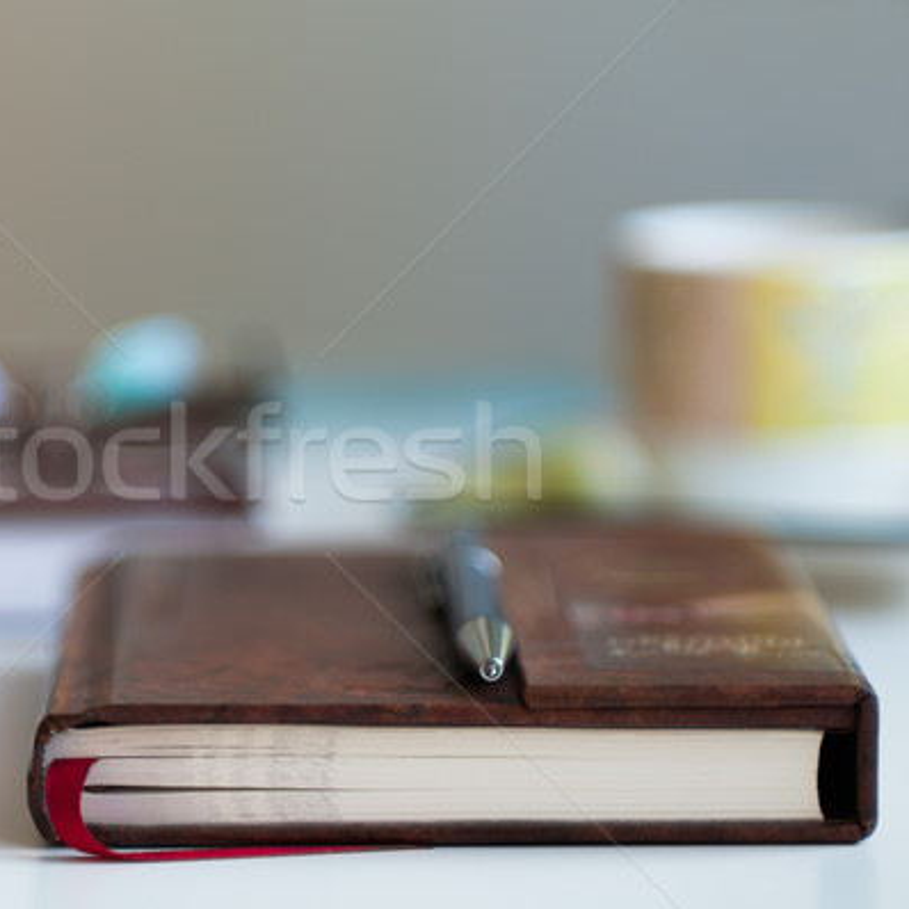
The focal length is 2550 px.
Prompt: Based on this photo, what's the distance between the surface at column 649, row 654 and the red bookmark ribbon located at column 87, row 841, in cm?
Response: 9.8 centimeters

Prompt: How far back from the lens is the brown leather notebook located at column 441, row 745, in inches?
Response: 16.1 inches

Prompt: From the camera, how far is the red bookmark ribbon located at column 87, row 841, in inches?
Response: 16.1 inches

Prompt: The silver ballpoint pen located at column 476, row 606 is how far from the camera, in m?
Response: 0.436 meters

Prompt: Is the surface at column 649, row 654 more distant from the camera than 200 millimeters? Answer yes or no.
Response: Yes

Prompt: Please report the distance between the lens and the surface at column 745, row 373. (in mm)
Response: 553 millimeters

